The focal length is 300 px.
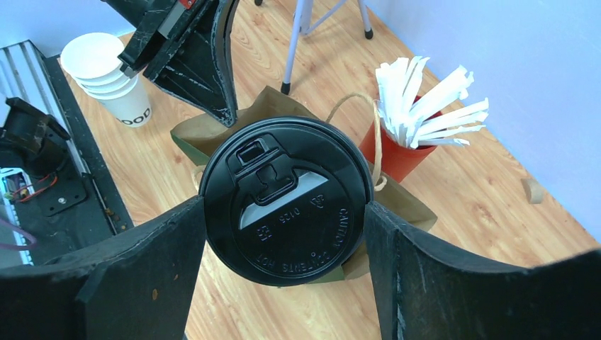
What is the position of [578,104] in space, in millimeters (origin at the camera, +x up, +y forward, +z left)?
(106, 499, -467)

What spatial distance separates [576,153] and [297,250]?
63.7cm

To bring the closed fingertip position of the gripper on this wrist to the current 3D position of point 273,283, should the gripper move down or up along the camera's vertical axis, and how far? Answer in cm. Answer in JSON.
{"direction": "down", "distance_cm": 3.8}

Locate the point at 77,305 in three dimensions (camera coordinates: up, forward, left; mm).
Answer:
(-28, 61, 45)

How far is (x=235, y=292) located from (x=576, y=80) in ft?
2.122

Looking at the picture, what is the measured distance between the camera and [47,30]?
651mm

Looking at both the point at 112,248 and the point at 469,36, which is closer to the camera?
the point at 112,248

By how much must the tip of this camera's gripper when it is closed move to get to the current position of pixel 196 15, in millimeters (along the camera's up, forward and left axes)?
(123, 59, 64)

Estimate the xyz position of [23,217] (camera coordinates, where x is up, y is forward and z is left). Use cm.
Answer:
(-8.1, 50.2, 45.8)

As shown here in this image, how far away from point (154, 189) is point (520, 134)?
0.717 meters

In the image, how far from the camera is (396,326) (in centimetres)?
9.7

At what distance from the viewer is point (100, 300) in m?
0.068

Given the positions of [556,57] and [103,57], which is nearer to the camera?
[103,57]

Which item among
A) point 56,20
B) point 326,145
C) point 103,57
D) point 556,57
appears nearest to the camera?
point 326,145

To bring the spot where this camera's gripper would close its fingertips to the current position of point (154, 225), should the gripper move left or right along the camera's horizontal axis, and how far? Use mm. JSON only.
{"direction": "left", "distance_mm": 44}

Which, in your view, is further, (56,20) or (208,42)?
(56,20)

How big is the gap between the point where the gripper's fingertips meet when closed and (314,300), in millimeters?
397

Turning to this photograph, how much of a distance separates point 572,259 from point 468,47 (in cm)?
70.1

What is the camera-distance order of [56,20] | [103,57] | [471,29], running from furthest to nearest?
[56,20] → [471,29] → [103,57]

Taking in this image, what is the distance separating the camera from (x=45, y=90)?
0.609 m

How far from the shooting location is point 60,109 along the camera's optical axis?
0.595m

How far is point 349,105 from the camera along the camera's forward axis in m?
0.653

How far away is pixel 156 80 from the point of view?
25.1 centimetres

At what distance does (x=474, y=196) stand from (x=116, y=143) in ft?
2.288

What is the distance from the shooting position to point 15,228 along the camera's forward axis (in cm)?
48.5

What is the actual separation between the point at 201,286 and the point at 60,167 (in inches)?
12.91

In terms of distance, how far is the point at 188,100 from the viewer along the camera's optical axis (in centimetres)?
26.9
